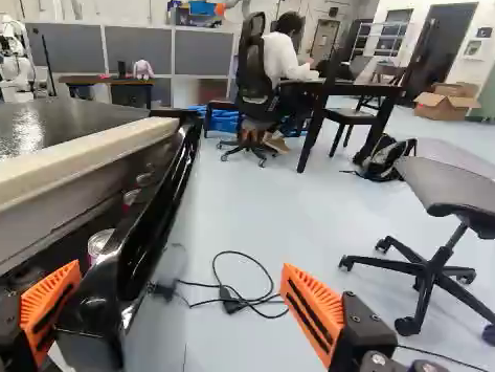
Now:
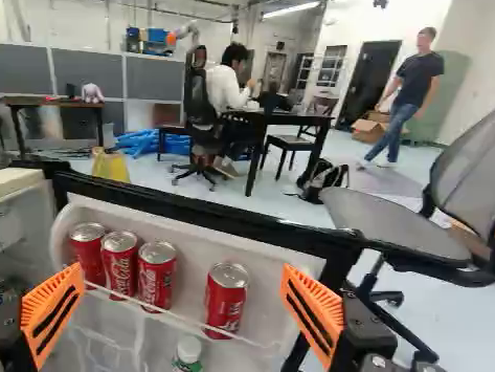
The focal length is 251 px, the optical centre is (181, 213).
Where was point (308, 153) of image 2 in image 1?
[367, 127]
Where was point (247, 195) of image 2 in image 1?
[299, 172]
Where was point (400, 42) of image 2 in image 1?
[475, 4]
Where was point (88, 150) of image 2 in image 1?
hidden
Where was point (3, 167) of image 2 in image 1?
[145, 116]
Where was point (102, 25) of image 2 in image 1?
[143, 0]
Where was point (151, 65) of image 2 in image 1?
[200, 38]
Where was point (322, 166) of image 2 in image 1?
[386, 141]
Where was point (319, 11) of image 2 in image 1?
out of view
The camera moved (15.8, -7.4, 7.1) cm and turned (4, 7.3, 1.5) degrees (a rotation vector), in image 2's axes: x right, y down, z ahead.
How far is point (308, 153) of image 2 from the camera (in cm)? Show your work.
Same point in image 1: (367, 127)
Lens distortion: small
With the camera's turn undone = (367, 127) rotated by (-4, -7.3, -1.5) degrees = (317, 148)
Parallax in x = 317 - 308 = 9 px, too small to triangulate
Depth by eye ≈ 400.4 cm
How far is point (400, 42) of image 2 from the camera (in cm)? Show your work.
Same point in image 1: (475, 4)
Lens distortion: too large to triangulate
Depth by eye ≈ 514.4 cm
